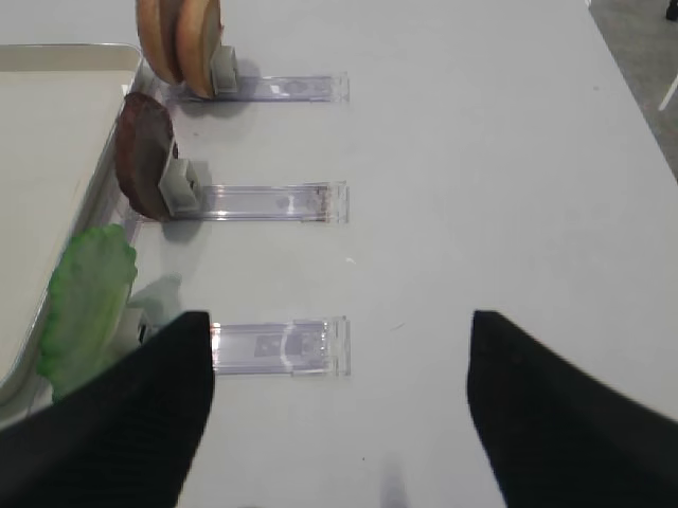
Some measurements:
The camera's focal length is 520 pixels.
Operator: Estimate depth: the surface at 96,133.
Robot: Maybe 41.8 cm.
Operator: Does the surface at 560,178 fall at a range of less than 74 cm from the camera? Return a boolean.
Robot: True
Operator: At what distance from the camera does the surface at 211,214 appear?
Robot: Estimated at 37.4 cm.
Operator: Say whether the surface at 387,234 is located less than 20 cm from the camera that shot this. Return a boolean.
Robot: False
Operator: depth of the surface at 537,358
Robot: I'd estimate 9.5 cm.
Operator: What depth does the camera see the surface at 497,223 at?
Robot: Around 37.9 cm.
Operator: Find the distance between the surface at 566,137 and the camera.
Robot: About 44.3 cm from the camera.
